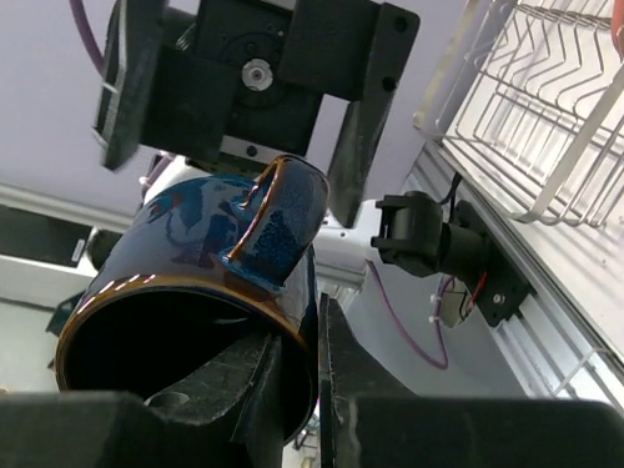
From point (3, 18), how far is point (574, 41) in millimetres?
753

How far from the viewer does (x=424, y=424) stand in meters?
0.03

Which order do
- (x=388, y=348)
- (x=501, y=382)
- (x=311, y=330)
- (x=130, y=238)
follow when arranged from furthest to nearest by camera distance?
1. (x=388, y=348)
2. (x=501, y=382)
3. (x=130, y=238)
4. (x=311, y=330)

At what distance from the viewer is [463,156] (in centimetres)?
72.7

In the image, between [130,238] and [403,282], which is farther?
[403,282]

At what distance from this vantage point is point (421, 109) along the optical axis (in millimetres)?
669

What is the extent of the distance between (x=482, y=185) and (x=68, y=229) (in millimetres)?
743

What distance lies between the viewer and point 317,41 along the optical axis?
245mm

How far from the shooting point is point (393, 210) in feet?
1.86

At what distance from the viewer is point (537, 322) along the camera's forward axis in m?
0.50

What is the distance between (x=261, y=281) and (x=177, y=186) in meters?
0.05

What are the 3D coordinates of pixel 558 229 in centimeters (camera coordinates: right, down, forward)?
(26.3, -0.5, 51.4)

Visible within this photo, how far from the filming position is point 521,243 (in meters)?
0.56

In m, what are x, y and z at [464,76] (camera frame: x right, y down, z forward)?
(0.247, -0.254, 0.787)

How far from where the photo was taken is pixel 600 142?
48.8 cm

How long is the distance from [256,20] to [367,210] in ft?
1.15

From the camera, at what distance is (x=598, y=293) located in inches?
17.50

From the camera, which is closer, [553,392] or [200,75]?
[200,75]

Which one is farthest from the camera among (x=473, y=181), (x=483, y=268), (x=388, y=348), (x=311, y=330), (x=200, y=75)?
(x=388, y=348)

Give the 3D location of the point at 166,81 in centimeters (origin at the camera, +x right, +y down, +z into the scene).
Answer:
(-7.1, -7.5, 24.3)

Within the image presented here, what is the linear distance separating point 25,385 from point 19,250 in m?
2.60

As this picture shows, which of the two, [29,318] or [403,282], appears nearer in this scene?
[403,282]

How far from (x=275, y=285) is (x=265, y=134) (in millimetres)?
162
